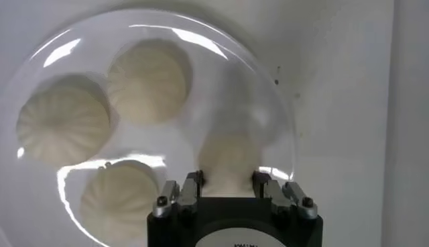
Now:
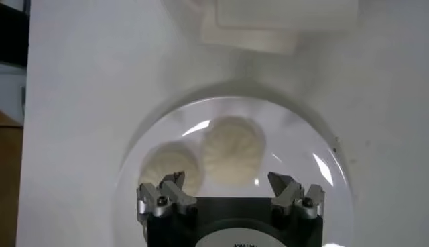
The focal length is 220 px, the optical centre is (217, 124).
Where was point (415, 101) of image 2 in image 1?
[364, 24]
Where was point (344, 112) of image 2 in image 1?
[287, 37]
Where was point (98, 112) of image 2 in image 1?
out of view
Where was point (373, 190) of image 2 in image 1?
[319, 127]
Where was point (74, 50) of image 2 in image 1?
out of view
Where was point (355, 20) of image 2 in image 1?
out of view
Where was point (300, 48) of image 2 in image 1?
out of view
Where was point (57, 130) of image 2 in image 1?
out of view
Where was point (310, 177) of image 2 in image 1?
[247, 113]
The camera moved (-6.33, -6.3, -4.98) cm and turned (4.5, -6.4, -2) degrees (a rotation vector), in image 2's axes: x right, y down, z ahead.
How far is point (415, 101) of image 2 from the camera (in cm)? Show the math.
Match in image 1: (364, 24)
Lens distortion: small
Corrected for the turn = (364, 24) rotated by (-4.5, 6.4, 2) degrees = (400, 42)
Disparity in y = 42 - 101 = -59 px
Pixels from centre = 42 - 124 = -82 px
Depth = (focal length * move down - pixels from centre * move ahead) / disparity = (220 * (-6.3) - (-82) * (-4.98)) / (-59) = (-1386 - 408.36) / (-59) = -1794.36 / (-59) = 30.4 cm
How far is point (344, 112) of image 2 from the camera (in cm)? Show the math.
Match in image 1: (287, 37)
Lens distortion: small
Corrected for the turn = (287, 37) rotated by (-4.5, 6.4, 2) degrees = (316, 56)
Disparity in y = 56 - 112 = -56 px
Pixels from centre = 56 - 124 = -68 px
Depth = (focal length * move down - pixels from centre * move ahead) / disparity = (220 * (-6.3) - (-68) * (-4.98)) / (-56) = (-1386 - 338.64) / (-56) = -1724.64 / (-56) = 30.8 cm
